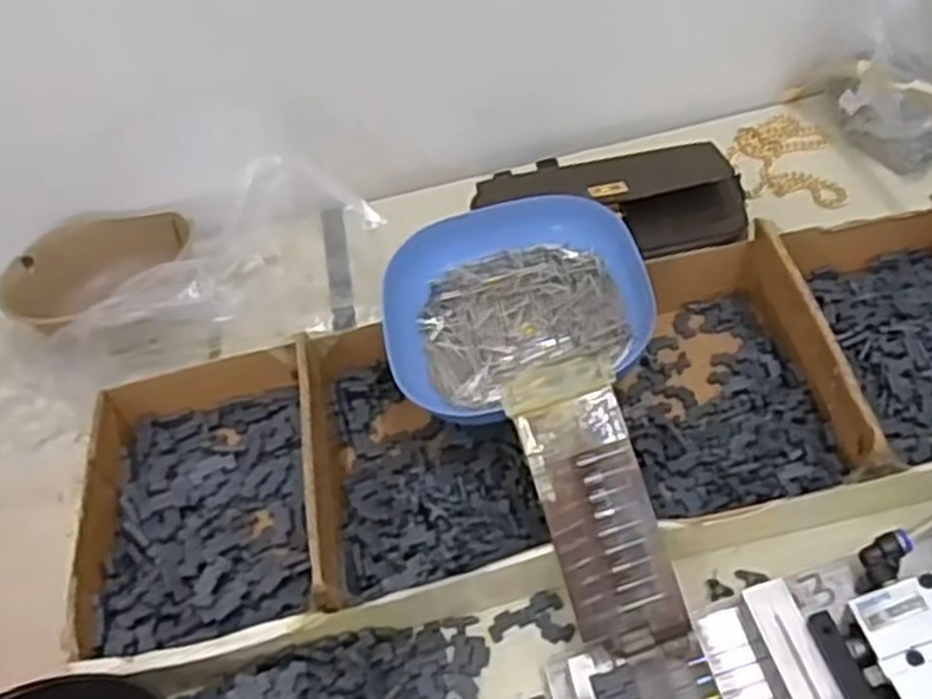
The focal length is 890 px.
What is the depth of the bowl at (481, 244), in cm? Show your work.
Edge pixels: (382, 309), (656, 309)
Physical size ≈ 15.3 cm
Size in the image = 656 - 382 = 274 px
Distance from the camera = focal length * physical size / size in the image = 890 * 15.3 / 274 = 49.7 cm
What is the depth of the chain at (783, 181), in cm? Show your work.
Edge pixels: (728, 146), (847, 200)
Physical size ≈ 9.5 cm
Size in the image = sqrt((847 - 728)^2 + (200 - 146)^2) = 131 px
Distance from the camera = focal length * physical size / size in the image = 890 * 9.5 / 131 = 64.5 cm
